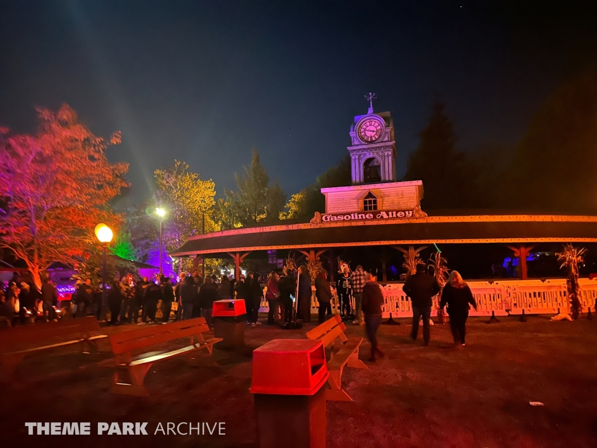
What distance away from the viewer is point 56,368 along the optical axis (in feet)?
23.8

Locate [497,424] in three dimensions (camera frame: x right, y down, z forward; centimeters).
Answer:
(219, 220, 436)

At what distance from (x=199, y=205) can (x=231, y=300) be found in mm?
35732

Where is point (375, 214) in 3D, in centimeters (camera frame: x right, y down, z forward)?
(434, -54, 2228)

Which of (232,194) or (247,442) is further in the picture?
(232,194)

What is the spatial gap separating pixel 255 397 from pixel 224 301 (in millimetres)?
5602

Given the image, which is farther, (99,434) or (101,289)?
(101,289)

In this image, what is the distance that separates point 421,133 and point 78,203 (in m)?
44.6

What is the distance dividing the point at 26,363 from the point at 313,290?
1037 cm

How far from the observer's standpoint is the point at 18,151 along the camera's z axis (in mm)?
16750

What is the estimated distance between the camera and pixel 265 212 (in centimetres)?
5134

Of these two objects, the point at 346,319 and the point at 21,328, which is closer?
the point at 21,328

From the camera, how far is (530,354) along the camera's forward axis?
293 inches

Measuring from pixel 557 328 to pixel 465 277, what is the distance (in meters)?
18.5

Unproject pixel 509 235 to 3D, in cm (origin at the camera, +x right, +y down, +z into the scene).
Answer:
(1014, 55, 1902)

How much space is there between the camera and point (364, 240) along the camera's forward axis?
2014cm

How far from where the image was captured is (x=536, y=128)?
145 feet

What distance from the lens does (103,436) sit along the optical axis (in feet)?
14.0

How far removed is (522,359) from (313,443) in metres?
5.64

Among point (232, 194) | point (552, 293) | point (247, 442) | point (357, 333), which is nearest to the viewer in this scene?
point (247, 442)

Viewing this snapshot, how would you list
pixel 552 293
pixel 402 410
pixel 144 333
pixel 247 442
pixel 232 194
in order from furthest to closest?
1. pixel 232 194
2. pixel 552 293
3. pixel 144 333
4. pixel 402 410
5. pixel 247 442

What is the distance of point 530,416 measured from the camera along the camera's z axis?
4.54m

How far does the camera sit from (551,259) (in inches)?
1174
